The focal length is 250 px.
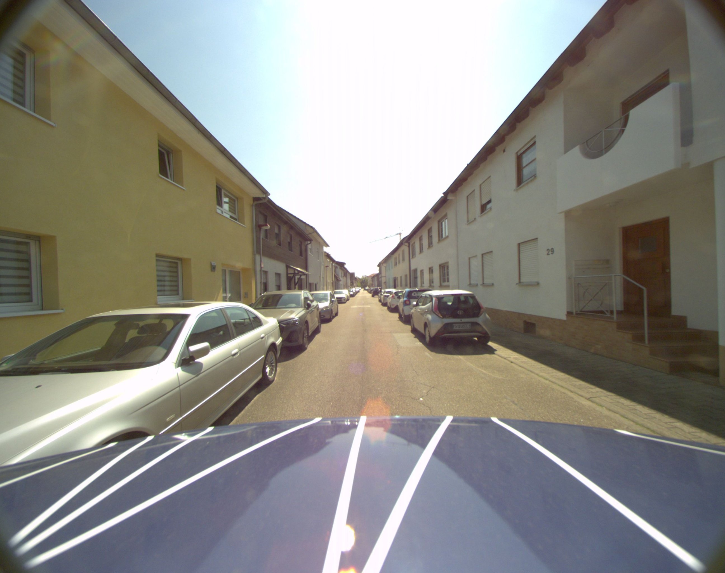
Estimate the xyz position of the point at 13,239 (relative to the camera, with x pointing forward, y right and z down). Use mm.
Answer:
(3455, -4755, -676)

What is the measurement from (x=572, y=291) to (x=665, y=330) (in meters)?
1.60

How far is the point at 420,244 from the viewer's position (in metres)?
21.5

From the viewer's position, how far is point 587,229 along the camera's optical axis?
600cm

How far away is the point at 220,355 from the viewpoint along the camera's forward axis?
309cm

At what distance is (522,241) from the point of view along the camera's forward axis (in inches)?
302

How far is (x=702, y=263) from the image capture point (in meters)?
4.48

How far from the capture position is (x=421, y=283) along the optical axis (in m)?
21.5

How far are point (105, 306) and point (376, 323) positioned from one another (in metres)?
9.02

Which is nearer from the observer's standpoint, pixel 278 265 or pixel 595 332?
pixel 595 332

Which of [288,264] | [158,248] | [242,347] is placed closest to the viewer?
[242,347]

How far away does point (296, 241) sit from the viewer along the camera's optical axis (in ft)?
60.2

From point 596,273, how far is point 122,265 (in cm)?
1027

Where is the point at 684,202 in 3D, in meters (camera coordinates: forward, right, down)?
(4.74, 5.96, -1.61)

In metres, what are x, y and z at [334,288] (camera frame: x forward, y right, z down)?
(39.71, -4.65, -0.21)

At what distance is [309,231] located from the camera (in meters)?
22.7

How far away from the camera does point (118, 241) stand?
493cm

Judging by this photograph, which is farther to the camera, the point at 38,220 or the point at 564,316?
the point at 564,316

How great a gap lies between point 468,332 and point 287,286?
1228 centimetres

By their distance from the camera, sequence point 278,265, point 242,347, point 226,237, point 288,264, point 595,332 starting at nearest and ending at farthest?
point 242,347, point 595,332, point 226,237, point 278,265, point 288,264

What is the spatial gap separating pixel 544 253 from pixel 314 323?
6.91 meters

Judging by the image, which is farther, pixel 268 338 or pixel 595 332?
pixel 595 332

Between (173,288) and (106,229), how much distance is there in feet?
8.04
